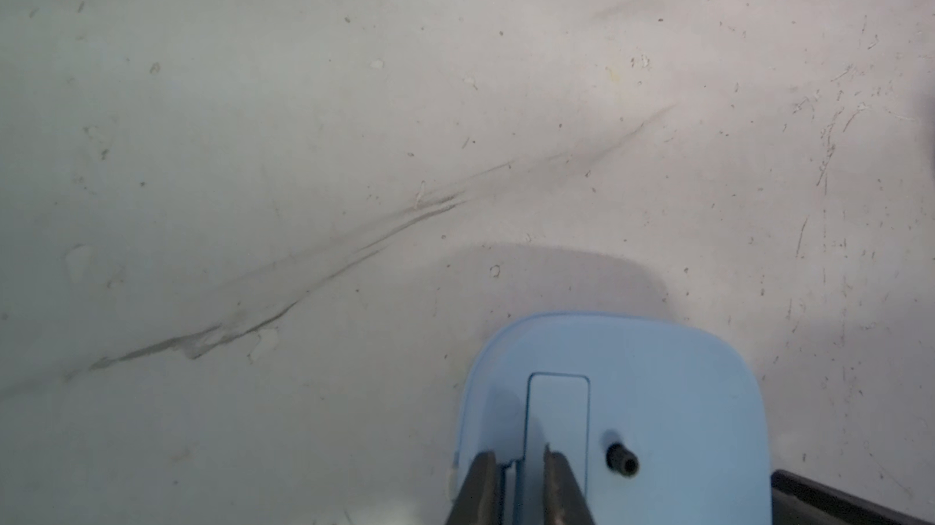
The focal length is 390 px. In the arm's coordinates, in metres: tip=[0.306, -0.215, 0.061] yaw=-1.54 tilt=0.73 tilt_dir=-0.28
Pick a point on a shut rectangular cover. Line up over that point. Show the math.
Shut rectangular cover: at (558, 412)
Spot straight below the gripper: (522, 474)
Gap right in the picture ≈ 0.009 m
Gap up in the picture ≈ 0.013 m
Picture right, in the arm's axes = (cos(yaw), sin(yaw)) = (cos(-1.54), sin(-1.54)) = (0.031, -1.000)
Picture up, in the arm's axes = (-sin(yaw), cos(yaw)) = (1.000, 0.031)
Move = gap right · picture right + gap up · picture up = 0.009 · (0.031, -1.000) + 0.013 · (1.000, 0.031) = (0.013, -0.009) m
Target = tip + move = (0.306, -0.215) + (0.013, -0.009) = (0.319, -0.224) m
Distance to move = √(0.013² + (-0.009)²) = 0.016 m
Lined up before the move (within 0.02 m)? 0.016 < 0.02, so yes
